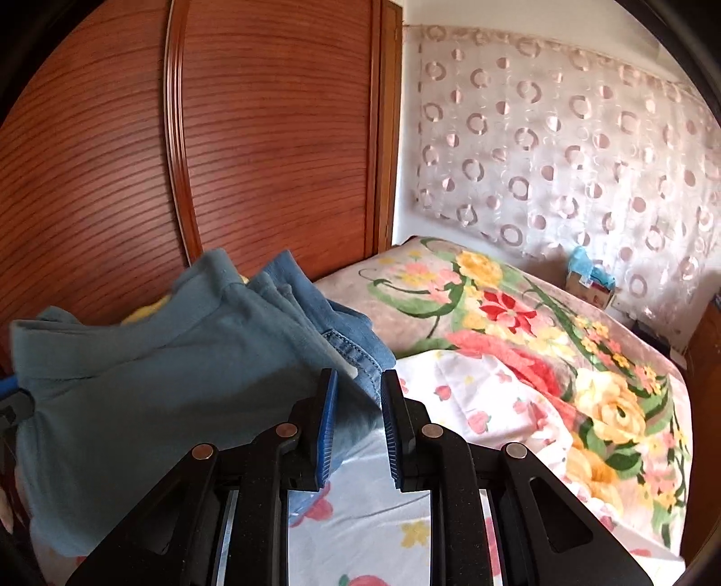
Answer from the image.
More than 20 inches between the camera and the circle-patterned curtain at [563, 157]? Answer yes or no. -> yes
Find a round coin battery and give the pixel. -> not in frame
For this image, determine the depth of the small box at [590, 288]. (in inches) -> 42.6
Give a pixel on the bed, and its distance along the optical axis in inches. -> [517, 397], 18.7 inches
